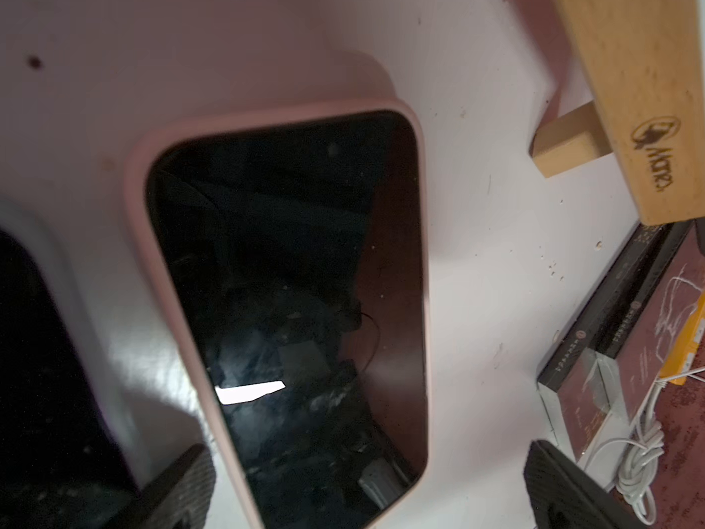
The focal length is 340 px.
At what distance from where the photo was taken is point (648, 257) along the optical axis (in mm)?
239

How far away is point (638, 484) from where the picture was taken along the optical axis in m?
0.46

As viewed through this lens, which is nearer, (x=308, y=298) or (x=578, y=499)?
(x=578, y=499)

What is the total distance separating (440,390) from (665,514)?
652 millimetres

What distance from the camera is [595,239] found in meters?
0.21

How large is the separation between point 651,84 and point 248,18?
96mm

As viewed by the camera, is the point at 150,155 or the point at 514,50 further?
the point at 514,50

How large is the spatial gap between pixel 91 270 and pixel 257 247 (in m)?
0.03

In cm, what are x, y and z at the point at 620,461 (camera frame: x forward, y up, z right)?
(49.8, -28.8, 41.9)

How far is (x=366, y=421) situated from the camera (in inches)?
5.24

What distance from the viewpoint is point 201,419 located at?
0.10 meters

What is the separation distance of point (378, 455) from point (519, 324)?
0.348 ft

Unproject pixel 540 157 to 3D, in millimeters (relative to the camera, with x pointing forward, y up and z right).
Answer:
(146, 44, 84)

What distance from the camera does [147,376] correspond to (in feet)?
0.28

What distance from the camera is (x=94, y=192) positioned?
0.07m

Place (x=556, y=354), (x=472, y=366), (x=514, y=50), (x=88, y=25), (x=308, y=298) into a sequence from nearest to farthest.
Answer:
(x=88, y=25)
(x=308, y=298)
(x=514, y=50)
(x=472, y=366)
(x=556, y=354)

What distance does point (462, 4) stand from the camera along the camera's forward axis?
10.6cm

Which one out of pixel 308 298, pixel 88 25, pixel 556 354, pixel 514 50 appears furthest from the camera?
pixel 556 354

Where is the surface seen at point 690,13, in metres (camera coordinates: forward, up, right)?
(0.064, 0.047, 0.068)

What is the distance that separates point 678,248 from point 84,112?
340 millimetres

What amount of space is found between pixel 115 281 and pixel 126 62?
0.04 metres

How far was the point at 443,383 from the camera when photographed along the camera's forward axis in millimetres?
163

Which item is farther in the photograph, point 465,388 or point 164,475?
point 465,388
